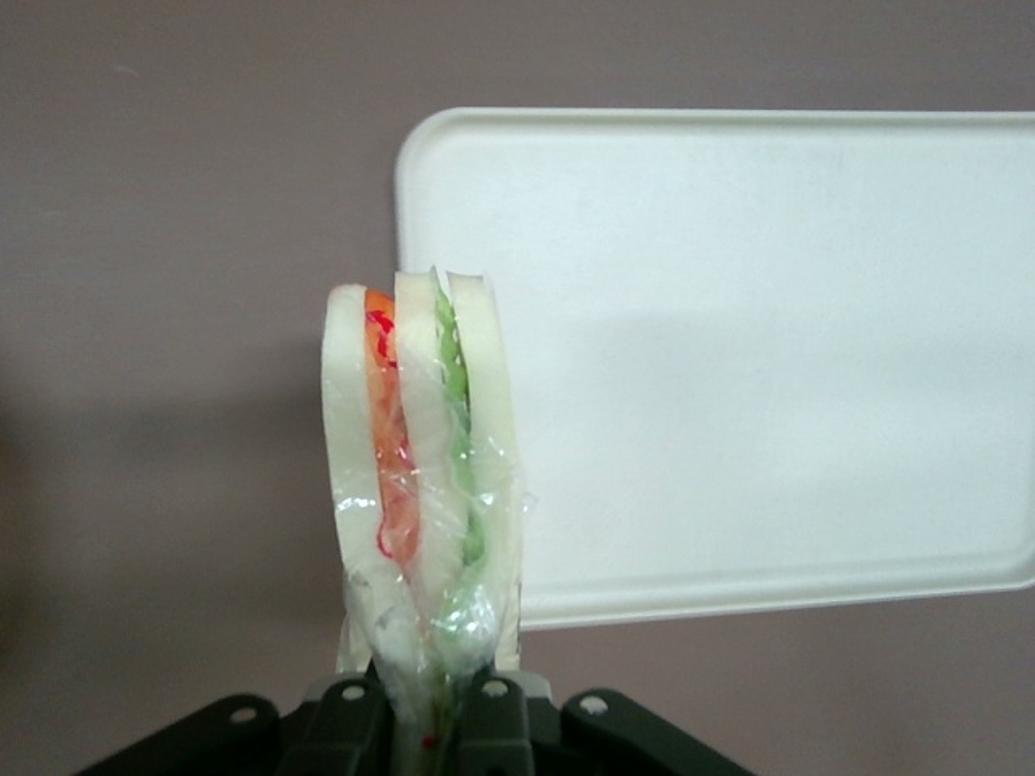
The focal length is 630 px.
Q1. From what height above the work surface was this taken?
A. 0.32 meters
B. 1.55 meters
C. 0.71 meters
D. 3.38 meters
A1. A

